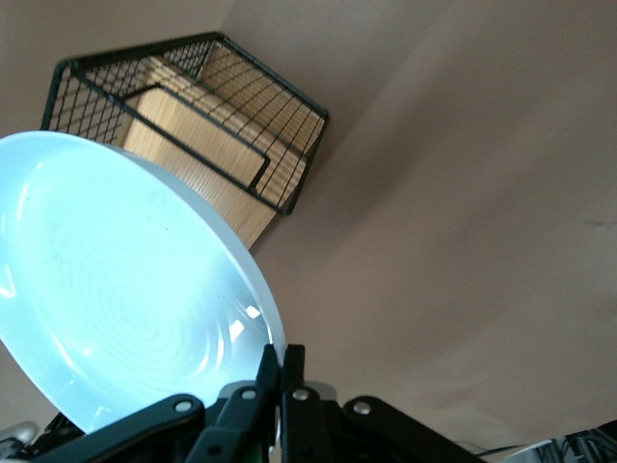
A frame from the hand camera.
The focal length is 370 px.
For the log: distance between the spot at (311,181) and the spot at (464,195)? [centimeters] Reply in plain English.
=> roughly 19.9 cm
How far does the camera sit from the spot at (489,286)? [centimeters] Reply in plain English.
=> Roughly 54.9 cm.
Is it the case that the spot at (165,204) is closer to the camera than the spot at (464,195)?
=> Yes.
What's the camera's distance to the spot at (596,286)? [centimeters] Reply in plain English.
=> About 52.1 cm.
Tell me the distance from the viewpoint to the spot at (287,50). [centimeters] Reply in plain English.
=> 42.1 cm from the camera.
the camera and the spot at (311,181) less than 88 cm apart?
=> Yes.
